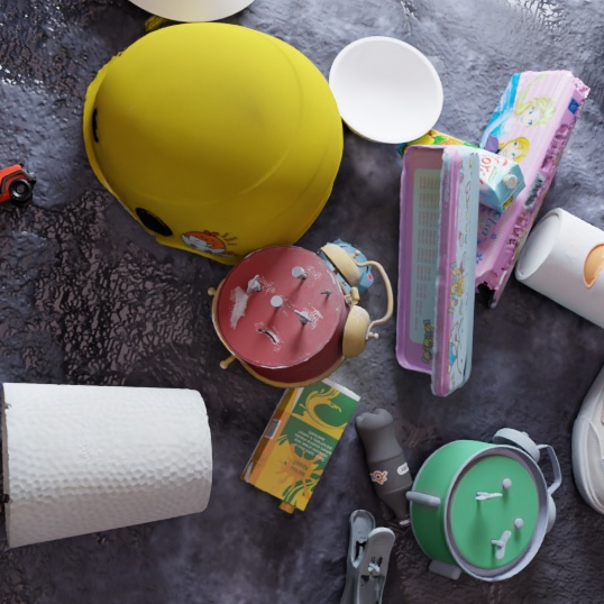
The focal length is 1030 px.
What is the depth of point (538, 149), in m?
0.956
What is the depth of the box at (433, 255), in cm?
91.2
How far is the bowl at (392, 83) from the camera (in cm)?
97.9
